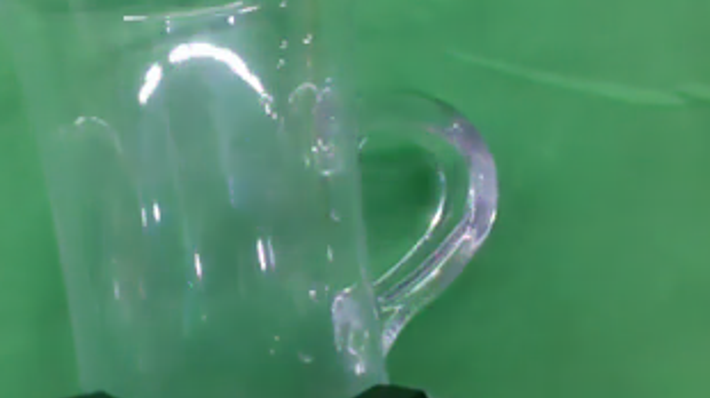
I need the actual distance from the spot at column 434, row 53 to the spot at column 644, row 362, not the on-screen one. (Unit: centimetres)
Answer:
roughly 11.1cm
Depth reading at the spot at column 644, row 362, in centimetres?
Answer:
roughly 32.4cm
How far does the camera sit from the spot at column 408, row 161, in centimetres?
Answer:
roughly 31.3cm
Along the viewing direction, how far away is the spot at column 459, row 14, in centimetres?
Answer:
roughly 31.4cm
